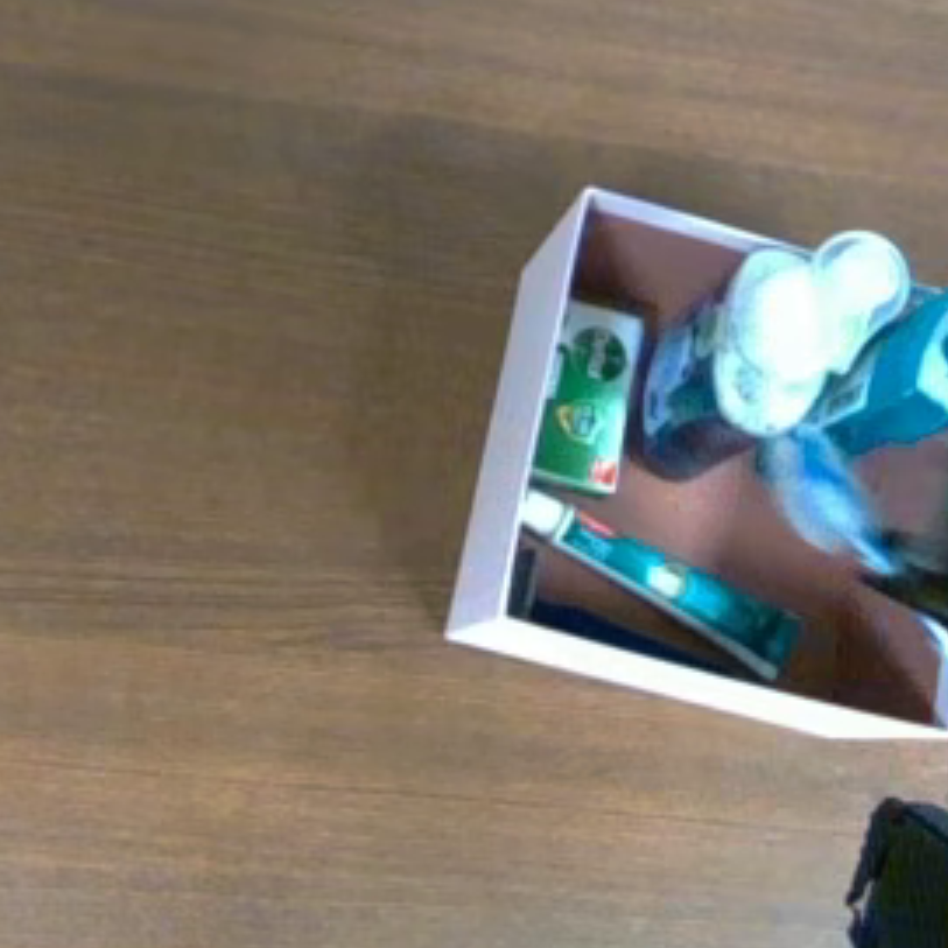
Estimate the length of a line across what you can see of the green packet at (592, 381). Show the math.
True size ≈ 8.9 cm
Endpoints: (572, 487), (606, 308)
Size in pixels = sqrt((606 - 572)^2 + (487 - 308)^2) = 182 px
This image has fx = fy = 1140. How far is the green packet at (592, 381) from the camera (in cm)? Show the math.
Depth = focal length * true size / size in pixels = 1140 * 8.9 / 182 = 55.7 cm
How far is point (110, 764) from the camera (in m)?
0.49
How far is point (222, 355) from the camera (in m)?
0.54
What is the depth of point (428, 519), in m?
0.54
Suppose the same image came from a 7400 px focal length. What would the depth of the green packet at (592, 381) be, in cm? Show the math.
Depth = focal length * true size / size in pixels = 7400 * 8.9 / 182 = 361.9 cm
